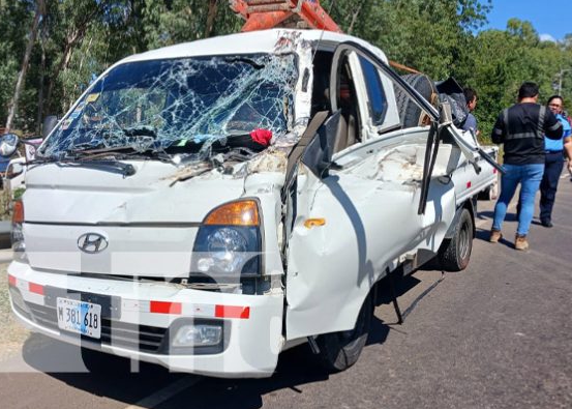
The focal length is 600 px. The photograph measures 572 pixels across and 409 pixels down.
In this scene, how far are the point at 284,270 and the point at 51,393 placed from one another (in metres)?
1.83

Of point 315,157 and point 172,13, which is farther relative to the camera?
point 172,13

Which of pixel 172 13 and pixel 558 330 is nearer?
pixel 558 330

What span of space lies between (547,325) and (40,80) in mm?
32279

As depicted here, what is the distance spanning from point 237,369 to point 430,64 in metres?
25.7

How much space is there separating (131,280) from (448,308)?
319cm

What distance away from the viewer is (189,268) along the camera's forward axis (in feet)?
10.0

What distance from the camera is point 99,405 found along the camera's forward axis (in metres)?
3.62

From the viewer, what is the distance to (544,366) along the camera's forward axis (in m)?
4.12

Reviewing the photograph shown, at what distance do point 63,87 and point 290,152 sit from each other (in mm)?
32932

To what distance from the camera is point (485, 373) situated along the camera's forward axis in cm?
401

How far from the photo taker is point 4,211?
30.9 ft

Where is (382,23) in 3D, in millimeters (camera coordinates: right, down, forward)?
(4022, -7580, 25427)

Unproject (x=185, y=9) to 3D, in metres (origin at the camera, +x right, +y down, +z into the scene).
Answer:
(-2.94, -5.69, 17.63)

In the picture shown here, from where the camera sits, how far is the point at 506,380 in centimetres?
390

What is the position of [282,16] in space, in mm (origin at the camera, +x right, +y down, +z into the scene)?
(-29, -1716, 5512)

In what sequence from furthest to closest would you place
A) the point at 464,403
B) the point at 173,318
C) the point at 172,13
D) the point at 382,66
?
1. the point at 172,13
2. the point at 382,66
3. the point at 464,403
4. the point at 173,318

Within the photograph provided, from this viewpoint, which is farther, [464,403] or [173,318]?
[464,403]

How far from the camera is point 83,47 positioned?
32.2 meters

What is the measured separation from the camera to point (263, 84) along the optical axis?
12.8 feet

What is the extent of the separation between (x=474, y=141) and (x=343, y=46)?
3.67 meters

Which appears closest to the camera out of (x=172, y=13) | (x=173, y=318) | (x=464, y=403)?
(x=173, y=318)

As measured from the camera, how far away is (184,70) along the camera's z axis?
430 cm
